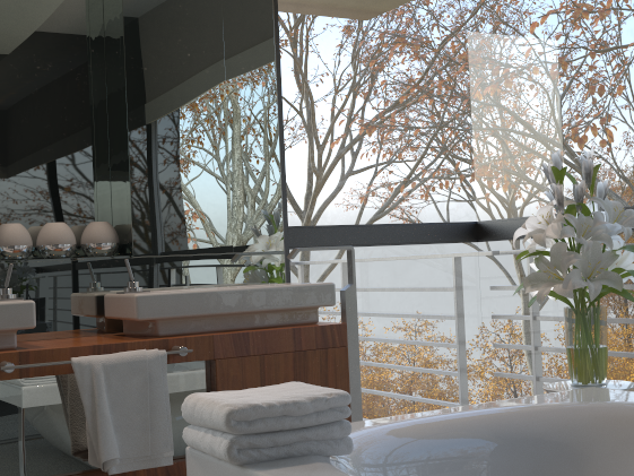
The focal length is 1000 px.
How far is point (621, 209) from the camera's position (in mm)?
3220

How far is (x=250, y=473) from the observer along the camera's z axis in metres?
2.10

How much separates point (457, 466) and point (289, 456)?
56 centimetres

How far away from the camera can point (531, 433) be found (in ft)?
8.71

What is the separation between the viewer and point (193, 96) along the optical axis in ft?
12.6

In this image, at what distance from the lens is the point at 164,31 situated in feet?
12.5

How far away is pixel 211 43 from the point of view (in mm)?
3894

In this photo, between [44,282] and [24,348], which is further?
[44,282]

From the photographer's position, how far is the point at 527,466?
262 centimetres

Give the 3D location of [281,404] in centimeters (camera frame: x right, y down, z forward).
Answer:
(-8, 36, 218)

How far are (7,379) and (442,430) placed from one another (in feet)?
4.36

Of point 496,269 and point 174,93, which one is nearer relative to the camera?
point 174,93

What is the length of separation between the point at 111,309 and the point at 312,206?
21.8 metres

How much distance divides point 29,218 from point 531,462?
2.10 m

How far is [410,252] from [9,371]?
14.0 ft

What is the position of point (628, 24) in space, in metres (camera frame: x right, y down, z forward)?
(1.88, -1.29, 5.93)

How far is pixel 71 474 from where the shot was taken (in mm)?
3175

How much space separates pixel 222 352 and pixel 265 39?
4.41ft

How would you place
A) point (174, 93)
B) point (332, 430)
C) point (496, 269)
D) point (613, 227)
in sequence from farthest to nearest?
point (496, 269), point (174, 93), point (613, 227), point (332, 430)

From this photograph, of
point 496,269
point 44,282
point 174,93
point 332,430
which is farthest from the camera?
point 496,269

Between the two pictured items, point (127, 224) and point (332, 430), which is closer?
point (332, 430)

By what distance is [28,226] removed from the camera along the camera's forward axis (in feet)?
12.4

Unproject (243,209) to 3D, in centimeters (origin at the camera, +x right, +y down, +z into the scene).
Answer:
(-28, -11, 395)
